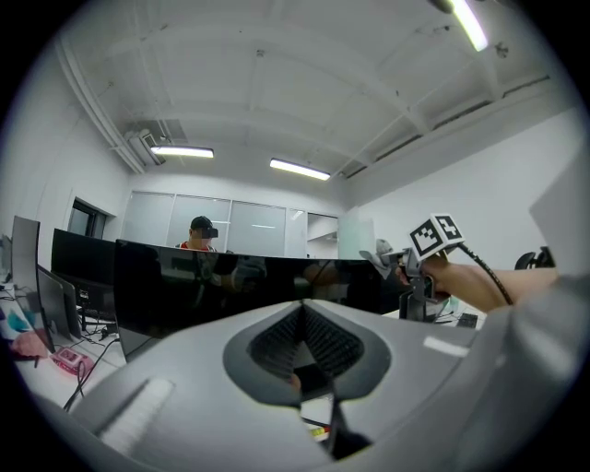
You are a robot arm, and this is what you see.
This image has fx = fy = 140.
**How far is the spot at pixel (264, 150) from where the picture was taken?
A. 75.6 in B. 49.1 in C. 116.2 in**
C. 116.2 in

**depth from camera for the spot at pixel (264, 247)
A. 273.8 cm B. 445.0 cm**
A. 273.8 cm

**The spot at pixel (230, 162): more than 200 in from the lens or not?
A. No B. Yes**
A. No

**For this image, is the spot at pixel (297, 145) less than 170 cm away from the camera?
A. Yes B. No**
B. No

